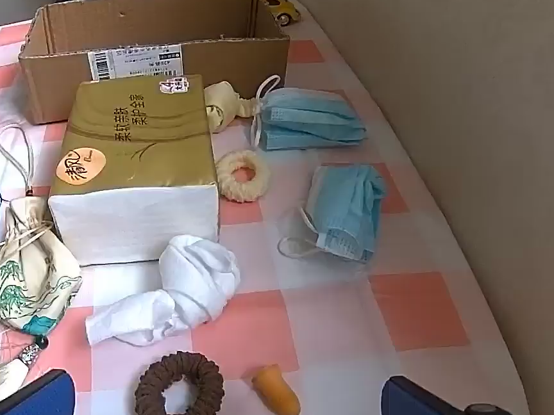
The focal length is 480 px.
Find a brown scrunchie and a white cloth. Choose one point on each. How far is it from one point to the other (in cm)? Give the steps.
Brown scrunchie: pixel (198, 369), depth ≈ 24.4 cm
White cloth: pixel (198, 268), depth ≈ 25.7 cm
Gap across the image ≈ 5.2 cm
Depth gap = 25.7 - 24.4 = 1.3 cm
Total distance = √(gap across the image² + depth gap²) = √(5.2² + 1.3²) = 5.4 cm
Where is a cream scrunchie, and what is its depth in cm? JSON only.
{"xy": [247, 158], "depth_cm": 35.5}
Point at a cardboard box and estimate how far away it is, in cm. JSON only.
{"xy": [166, 20], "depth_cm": 46.5}
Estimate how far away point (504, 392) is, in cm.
25.0
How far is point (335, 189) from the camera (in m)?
0.303
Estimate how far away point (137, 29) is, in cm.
46.6
